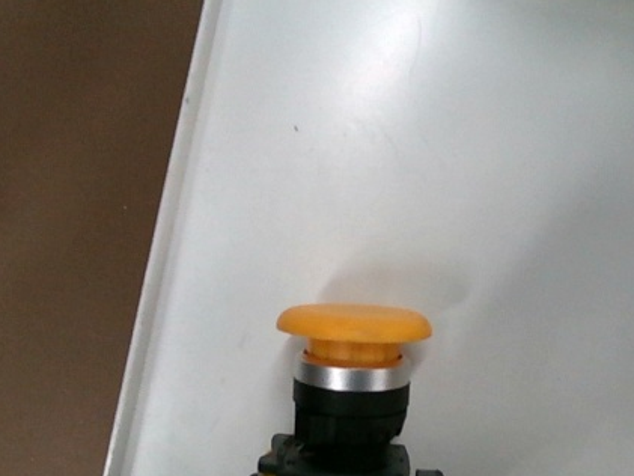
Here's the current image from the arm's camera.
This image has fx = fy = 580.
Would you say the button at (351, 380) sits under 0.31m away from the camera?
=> Yes
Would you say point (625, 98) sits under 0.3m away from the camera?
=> Yes
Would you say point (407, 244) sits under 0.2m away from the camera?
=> Yes
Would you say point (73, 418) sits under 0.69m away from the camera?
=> Yes
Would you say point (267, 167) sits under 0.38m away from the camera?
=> Yes
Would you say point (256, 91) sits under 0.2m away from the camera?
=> Yes
